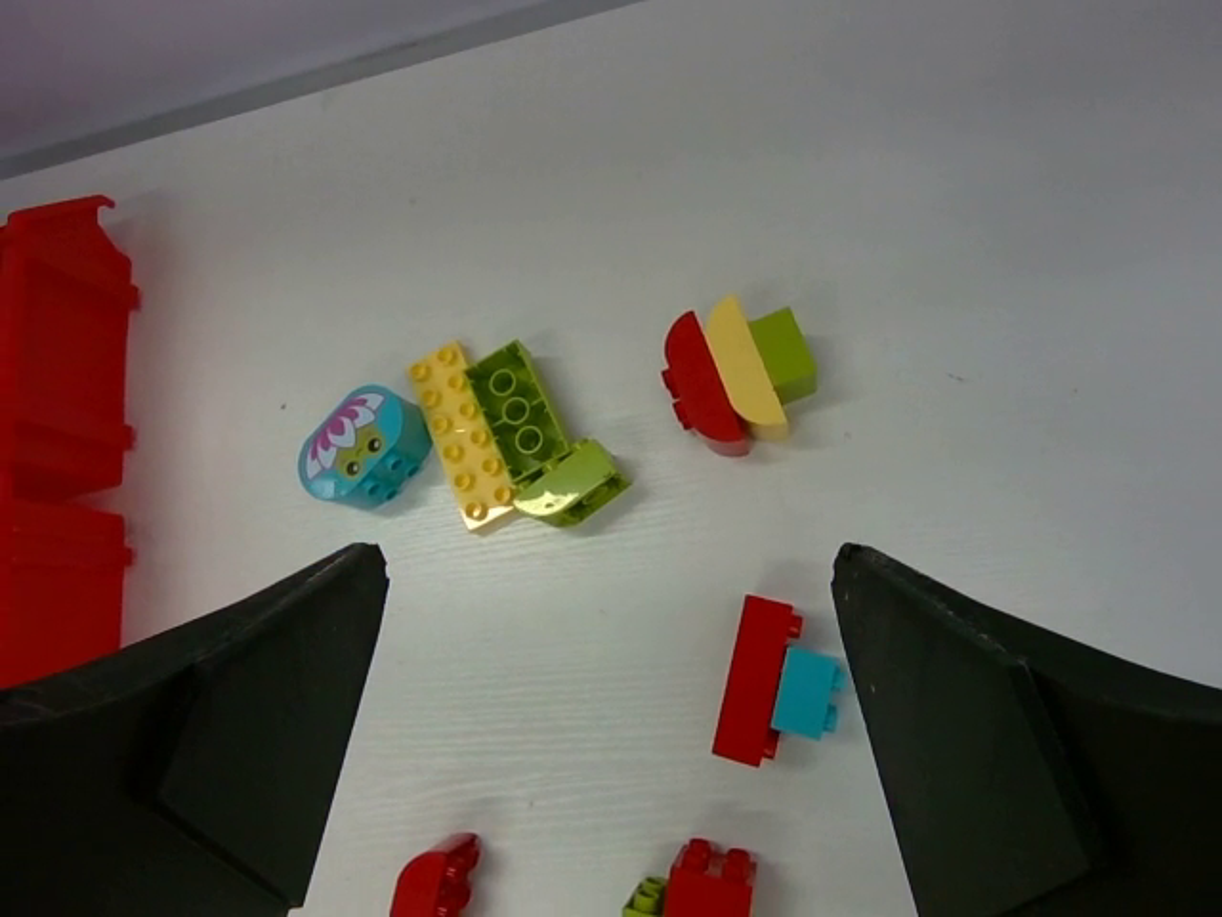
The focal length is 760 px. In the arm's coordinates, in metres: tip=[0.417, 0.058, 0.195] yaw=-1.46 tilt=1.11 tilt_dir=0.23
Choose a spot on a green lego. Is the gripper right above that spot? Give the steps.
Green lego: at (791, 367)
Going straight down, the gripper lands at: (714, 603)
Gap right in the image ≈ 0.039 m
Gap up in the image ≈ 0.094 m
Image right, in the arm's axes = (cos(yaw), sin(yaw)) = (cos(-1.46), sin(-1.46)) = (0.111, -0.994)
Image up, in the arm's axes = (-sin(yaw), cos(yaw)) = (0.994, 0.111)
Move = gap right * image right + gap up * image up = 0.039 * (0.111, -0.994) + 0.094 * (0.994, 0.111) = (0.098, -0.028) m
New position = tip + move = (0.417, 0.058) + (0.098, -0.028) = (0.515, 0.030) m
Distance to move = sqrt(0.098^2 + (-0.028)^2) = 0.102 m
Lined up (within 0.02 m)? 0.102 >= 0.02, so no
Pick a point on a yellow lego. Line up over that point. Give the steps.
Yellow lego: at (468, 453)
Going straight down, the gripper lands at: (714, 603)
Gap right in the image ≈ -0.115 m
Gap up in the image ≈ 0.072 m
Image right, in the arm's axes = (cos(yaw), sin(yaw)) = (cos(-1.46), sin(-1.46)) = (0.111, -0.994)
Image up, in the arm's axes = (-sin(yaw), cos(yaw)) = (0.994, 0.111)
Move = gap right * image right + gap up * image up = -0.115 * (0.111, -0.994) + 0.072 * (0.994, 0.111) = (0.059, 0.122) m
New position = tip + move = (0.417, 0.058) + (0.059, 0.122) = (0.476, 0.180) m
Distance to move = sqrt(0.059^2 + 0.122^2) = 0.136 m
Already lined up (within 0.02 m)? 0.136 >= 0.02, so no
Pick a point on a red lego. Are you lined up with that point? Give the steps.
Red lego: at (745, 740)
Going straight down, the gripper lands at: (714, 603)
Gap right in the image ≈ 0.013 m
Gap up in the image ≈ -0.053 m
Image right, in the arm's axes = (cos(yaw), sin(yaw)) = (cos(-1.46), sin(-1.46)) = (0.111, -0.994)
Image up, in the arm's axes = (-sin(yaw), cos(yaw)) = (0.994, 0.111)
Move = gap right * image right + gap up * image up = 0.013 * (0.111, -0.994) + (-0.053) * (0.994, 0.111) = (-0.051, -0.019) m
New position = tip + move = (0.417, 0.058) + (-0.051, -0.019) = (0.366, 0.039) m
Distance to move = sqrt((-0.051)^2 + (-0.019)^2) = 0.054 m
Lined up (within 0.02 m)? 0.054 >= 0.02, so no
